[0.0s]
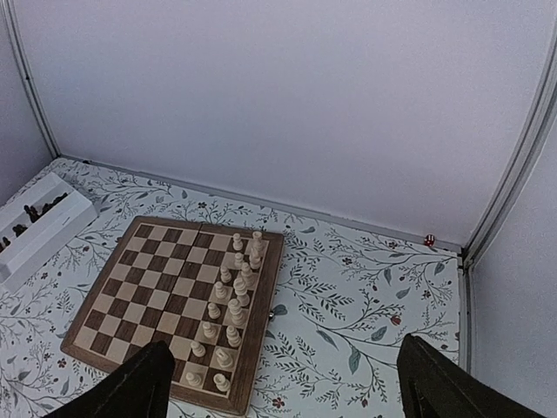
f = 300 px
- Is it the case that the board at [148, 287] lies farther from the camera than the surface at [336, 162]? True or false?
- false
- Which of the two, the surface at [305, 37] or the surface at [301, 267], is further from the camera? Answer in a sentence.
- I'd go with the surface at [301, 267].
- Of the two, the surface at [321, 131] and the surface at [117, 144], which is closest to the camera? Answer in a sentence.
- That's the surface at [321, 131].
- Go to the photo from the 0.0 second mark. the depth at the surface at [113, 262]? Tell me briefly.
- Approximately 438 millimeters.
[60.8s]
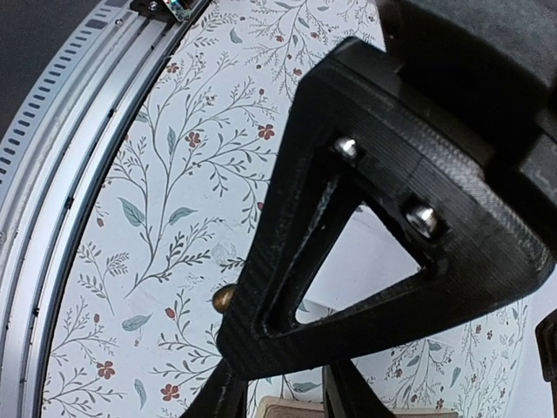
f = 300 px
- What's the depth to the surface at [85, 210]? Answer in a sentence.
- That's 234 millimeters.
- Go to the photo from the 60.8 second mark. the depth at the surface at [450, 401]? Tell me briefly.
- Roughly 315 millimeters from the viewpoint.
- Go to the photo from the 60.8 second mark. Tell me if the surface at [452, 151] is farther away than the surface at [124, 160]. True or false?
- false
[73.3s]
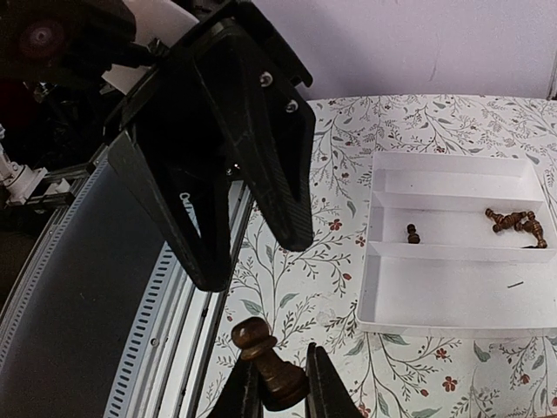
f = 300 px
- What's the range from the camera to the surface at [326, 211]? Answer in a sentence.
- Its depth is about 428 millimeters.
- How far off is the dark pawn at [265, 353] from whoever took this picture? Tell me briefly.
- About 75 millimeters.
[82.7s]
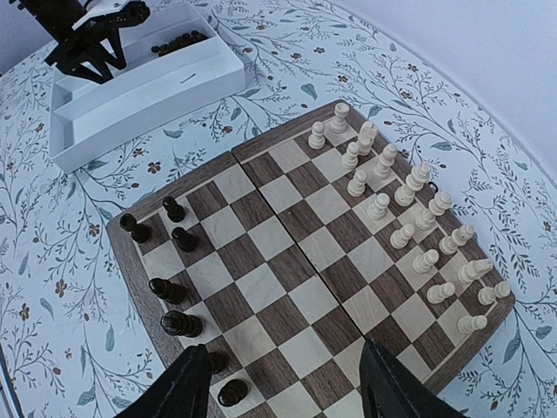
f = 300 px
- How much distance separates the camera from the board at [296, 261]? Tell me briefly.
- Roughly 234 millimeters from the viewpoint.
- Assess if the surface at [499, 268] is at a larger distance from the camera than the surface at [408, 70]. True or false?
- false
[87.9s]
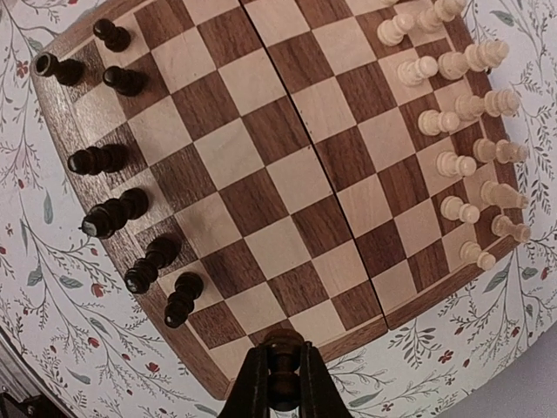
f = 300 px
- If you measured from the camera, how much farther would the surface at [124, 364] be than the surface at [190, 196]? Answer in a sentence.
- That's about 47 millimeters.
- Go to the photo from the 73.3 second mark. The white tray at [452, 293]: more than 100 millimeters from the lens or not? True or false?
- true
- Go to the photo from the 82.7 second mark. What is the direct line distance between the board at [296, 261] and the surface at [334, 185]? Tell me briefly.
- Roughly 79 millimeters in a straight line.
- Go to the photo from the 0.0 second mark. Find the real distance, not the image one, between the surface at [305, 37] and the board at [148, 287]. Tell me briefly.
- Best guess: 430 millimeters.
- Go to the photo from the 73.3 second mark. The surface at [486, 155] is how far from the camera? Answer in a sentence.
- Its depth is about 419 millimeters.
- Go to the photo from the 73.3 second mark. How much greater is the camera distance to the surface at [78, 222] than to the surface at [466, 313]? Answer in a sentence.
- Depth difference is 292 millimeters.
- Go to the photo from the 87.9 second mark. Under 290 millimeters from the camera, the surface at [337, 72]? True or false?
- true
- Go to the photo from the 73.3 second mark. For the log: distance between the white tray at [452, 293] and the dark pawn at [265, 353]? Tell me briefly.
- About 311 millimeters.
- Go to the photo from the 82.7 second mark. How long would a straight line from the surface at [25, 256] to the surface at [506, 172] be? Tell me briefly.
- Approximately 602 millimeters.
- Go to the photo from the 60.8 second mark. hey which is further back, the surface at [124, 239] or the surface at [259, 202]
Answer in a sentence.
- The surface at [259, 202] is further away.
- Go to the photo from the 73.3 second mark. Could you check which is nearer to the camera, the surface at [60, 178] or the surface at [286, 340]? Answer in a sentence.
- The surface at [286, 340] is the nearer one.
